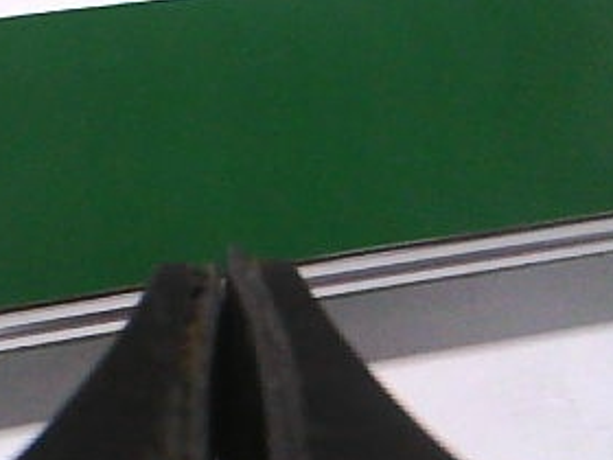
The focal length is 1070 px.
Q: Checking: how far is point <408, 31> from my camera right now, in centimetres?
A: approximately 45.8 centimetres
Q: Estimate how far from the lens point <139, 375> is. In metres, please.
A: approximately 0.093 metres
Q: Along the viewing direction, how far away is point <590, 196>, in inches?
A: approximately 16.0 inches
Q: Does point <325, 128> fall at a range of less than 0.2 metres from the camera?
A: no
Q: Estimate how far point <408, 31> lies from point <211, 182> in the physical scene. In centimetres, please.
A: approximately 12.1 centimetres
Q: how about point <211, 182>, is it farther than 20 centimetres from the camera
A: yes
